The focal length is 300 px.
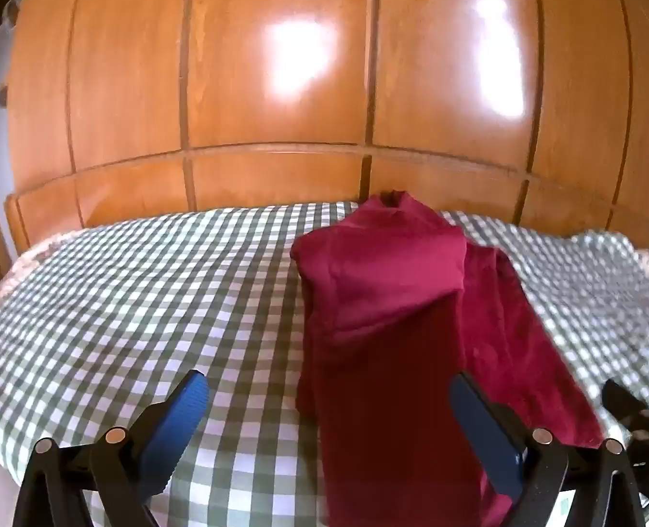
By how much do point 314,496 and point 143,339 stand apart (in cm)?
22.8

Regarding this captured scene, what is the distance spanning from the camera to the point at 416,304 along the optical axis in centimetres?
23.9

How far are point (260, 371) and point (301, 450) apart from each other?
8.4cm

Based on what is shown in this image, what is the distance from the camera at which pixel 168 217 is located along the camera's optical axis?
528mm

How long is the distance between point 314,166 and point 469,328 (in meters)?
0.497

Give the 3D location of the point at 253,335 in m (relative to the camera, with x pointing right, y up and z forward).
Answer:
(-0.071, -0.070, 0.280)

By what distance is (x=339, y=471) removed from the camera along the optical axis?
15.3 cm

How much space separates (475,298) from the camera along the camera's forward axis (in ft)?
0.993

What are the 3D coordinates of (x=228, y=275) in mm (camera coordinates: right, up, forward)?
(-124, -14, 367)

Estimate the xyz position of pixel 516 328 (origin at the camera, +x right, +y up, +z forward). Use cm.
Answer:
(20.9, -6.6, 26.8)

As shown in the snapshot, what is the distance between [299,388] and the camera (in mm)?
224

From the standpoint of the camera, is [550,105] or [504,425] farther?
[550,105]

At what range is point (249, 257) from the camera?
407mm

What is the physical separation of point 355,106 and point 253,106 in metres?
0.220

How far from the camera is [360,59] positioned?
52.4 cm

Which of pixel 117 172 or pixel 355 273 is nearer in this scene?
pixel 355 273

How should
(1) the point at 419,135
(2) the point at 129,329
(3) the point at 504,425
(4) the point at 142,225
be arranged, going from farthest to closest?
(1) the point at 419,135
(4) the point at 142,225
(2) the point at 129,329
(3) the point at 504,425

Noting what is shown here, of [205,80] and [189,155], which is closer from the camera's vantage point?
[205,80]

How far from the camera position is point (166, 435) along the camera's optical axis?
0.214ft

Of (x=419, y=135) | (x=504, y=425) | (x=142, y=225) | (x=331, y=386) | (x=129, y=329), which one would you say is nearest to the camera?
(x=504, y=425)

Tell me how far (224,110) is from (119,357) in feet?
1.819

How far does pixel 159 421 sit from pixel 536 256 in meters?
0.585

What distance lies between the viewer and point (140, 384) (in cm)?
21.3
